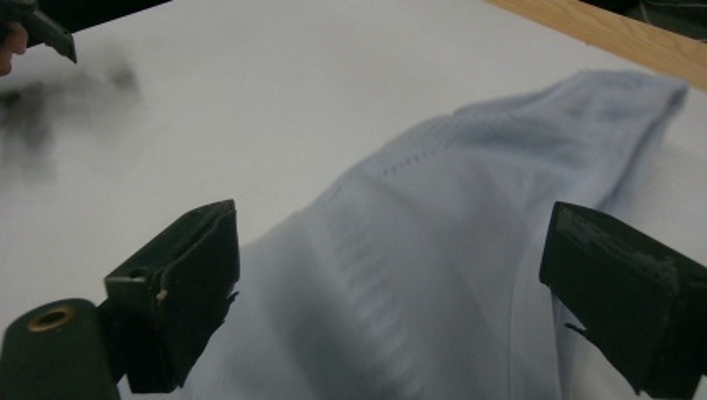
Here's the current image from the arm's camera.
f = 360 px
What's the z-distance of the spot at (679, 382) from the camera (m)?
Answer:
0.062
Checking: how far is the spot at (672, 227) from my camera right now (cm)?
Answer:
18.7
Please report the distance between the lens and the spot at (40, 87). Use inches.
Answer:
14.0
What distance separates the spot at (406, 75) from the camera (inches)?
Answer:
11.9
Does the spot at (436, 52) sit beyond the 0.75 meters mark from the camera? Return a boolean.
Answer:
False
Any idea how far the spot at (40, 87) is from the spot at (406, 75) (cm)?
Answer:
35.6
